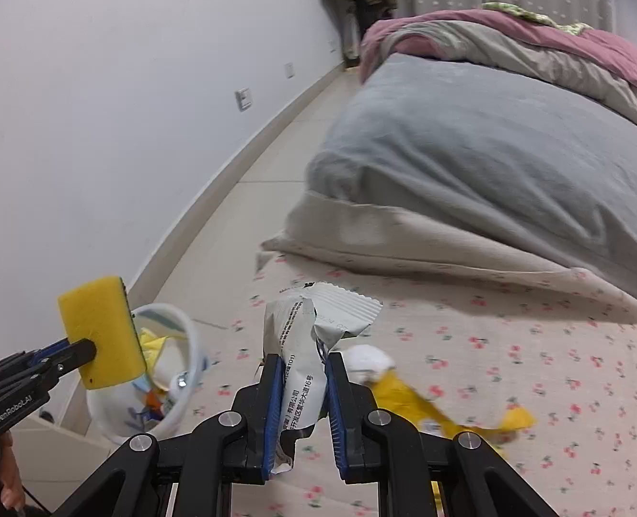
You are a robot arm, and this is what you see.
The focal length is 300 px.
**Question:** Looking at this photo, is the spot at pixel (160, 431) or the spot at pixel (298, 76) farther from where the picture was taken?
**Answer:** the spot at pixel (298, 76)

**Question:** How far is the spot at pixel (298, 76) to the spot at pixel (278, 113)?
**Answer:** 15.1 in or so.

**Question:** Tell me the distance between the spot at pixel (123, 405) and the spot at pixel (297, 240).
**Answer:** Somewhere around 12.4 in.

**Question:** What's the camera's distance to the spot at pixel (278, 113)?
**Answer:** I'd estimate 51.8 in.

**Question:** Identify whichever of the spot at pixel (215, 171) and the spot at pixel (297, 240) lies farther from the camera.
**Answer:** The spot at pixel (215, 171), by depth.

